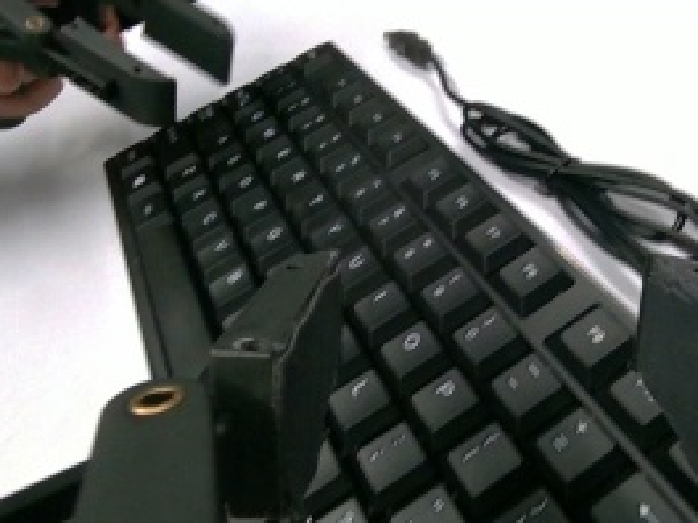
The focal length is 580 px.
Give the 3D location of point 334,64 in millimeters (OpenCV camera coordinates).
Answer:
(-6, -96, 282)

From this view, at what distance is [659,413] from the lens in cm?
12.3

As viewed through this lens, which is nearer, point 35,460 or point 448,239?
point 448,239

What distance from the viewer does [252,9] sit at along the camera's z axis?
40.6cm

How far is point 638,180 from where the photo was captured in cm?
18.2

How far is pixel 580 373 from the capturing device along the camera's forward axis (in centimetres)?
13.9

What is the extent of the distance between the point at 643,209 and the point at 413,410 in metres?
0.107

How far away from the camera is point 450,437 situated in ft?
0.467

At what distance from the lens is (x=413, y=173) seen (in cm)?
20.6

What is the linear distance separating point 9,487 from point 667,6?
337mm

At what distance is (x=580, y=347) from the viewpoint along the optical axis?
0.461ft

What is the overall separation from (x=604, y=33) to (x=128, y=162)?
23.6 centimetres

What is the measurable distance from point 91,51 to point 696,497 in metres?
0.225

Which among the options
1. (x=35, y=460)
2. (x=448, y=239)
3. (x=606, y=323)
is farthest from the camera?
(x=35, y=460)

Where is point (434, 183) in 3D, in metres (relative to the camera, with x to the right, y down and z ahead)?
(0.030, -0.027, 0.199)

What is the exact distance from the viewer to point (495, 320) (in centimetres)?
15.5

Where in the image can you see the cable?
[588, 183]

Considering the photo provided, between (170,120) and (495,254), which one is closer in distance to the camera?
(495,254)
